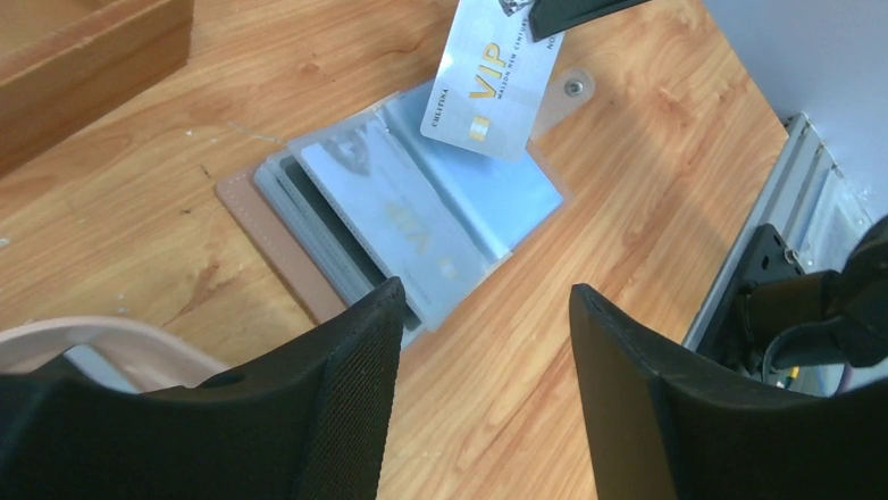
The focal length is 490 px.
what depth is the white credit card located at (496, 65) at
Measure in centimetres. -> It's roughly 23.0 centimeters from the lens.
